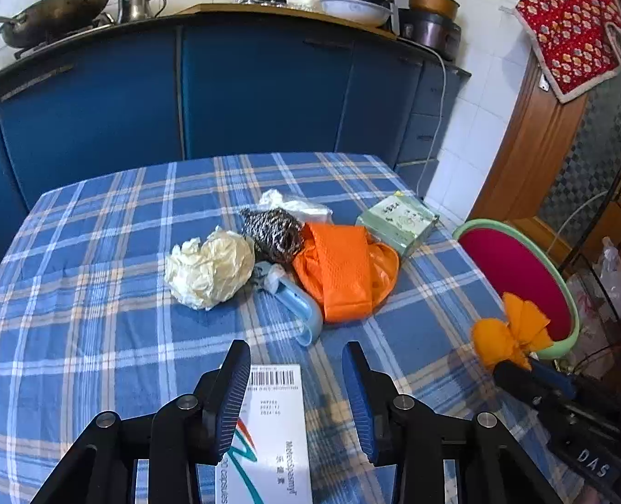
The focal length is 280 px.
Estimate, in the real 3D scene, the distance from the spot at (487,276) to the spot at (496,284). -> Around 2.7 cm.
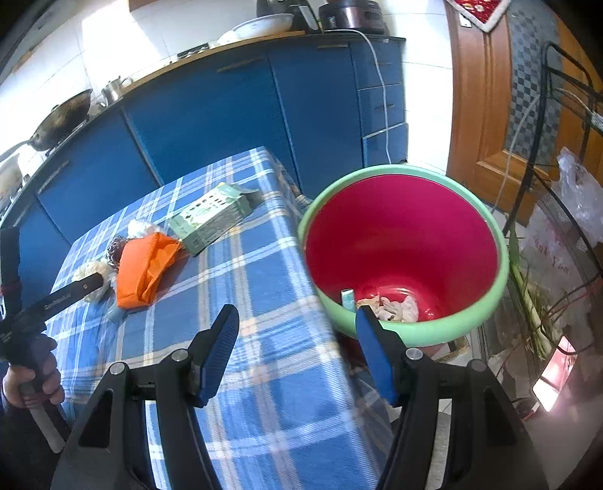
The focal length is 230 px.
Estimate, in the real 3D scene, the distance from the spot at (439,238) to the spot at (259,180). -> Around 27.8 cm.
